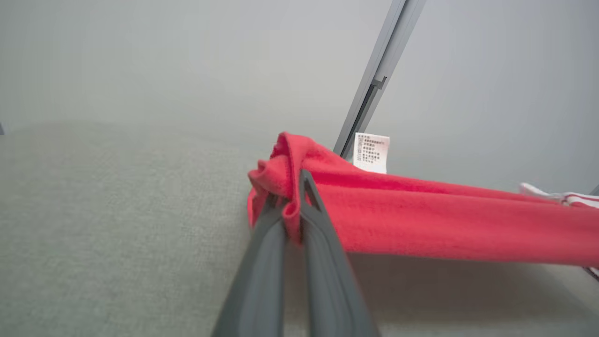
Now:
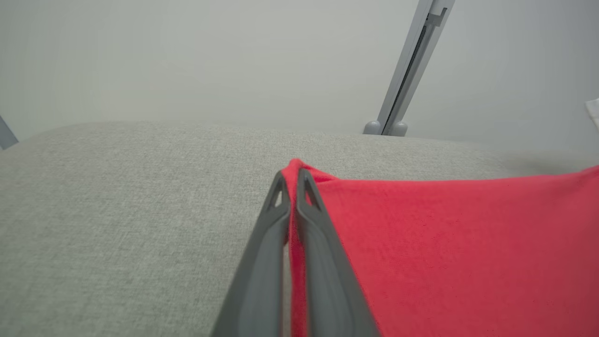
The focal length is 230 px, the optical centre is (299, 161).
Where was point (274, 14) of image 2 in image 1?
[254, 62]
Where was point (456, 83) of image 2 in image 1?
[395, 134]
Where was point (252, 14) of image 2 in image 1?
[237, 59]
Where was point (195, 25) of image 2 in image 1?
[189, 59]
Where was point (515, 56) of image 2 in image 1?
[440, 119]
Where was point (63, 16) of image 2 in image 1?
[79, 33]
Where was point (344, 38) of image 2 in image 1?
[307, 88]
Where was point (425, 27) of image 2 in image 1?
[370, 88]
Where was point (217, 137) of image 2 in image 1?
[189, 146]
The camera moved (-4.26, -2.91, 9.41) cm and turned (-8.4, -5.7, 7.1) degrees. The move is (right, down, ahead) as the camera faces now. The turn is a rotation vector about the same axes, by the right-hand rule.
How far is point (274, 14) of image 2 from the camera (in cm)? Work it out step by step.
In image 1: (254, 62)
Lens distortion: small
Without the rotation = (254, 62) rotated by (8.4, 5.7, -7.1) degrees = (260, 27)
Parallax in x = 260 − 274 = -14 px
Pixels from centre = 260 − 299 = -39 px
Depth = (focal length × move right − pixels from centre × move ahead) ÷ parallax = (230 × (-4.26) − (-39) × 9.41) ÷ (-14) = (-979.8 − (-366.99)) ÷ (-14) = -612.81 ÷ (-14) = 43.8 cm
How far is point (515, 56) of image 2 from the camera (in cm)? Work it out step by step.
In image 1: (440, 119)
Lens distortion: too large to triangulate
Depth by eye ≈ 50.0 cm
